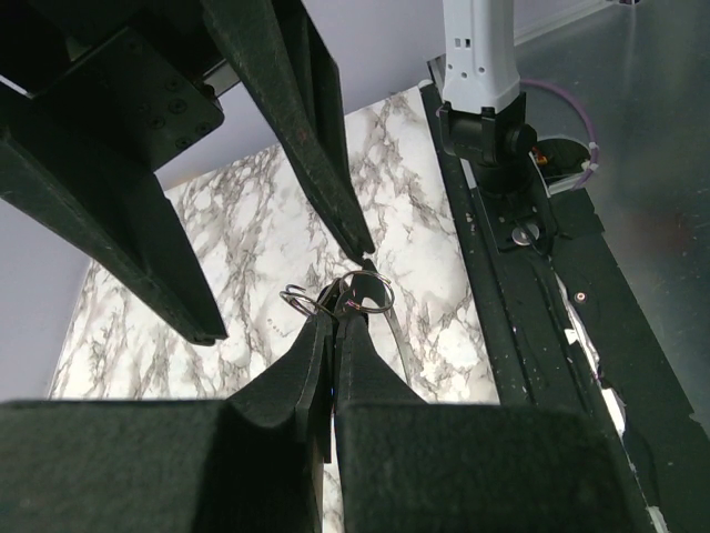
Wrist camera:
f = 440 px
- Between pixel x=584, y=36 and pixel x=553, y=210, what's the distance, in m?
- It's about 0.317 meters.
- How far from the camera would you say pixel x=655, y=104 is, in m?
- 0.530 meters.
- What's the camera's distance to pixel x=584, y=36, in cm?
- Approximately 63.4 centimeters.
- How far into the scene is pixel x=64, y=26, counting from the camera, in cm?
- 12.0 centimeters.
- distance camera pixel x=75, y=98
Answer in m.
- About 0.136 meters.
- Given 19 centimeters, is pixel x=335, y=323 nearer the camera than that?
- yes
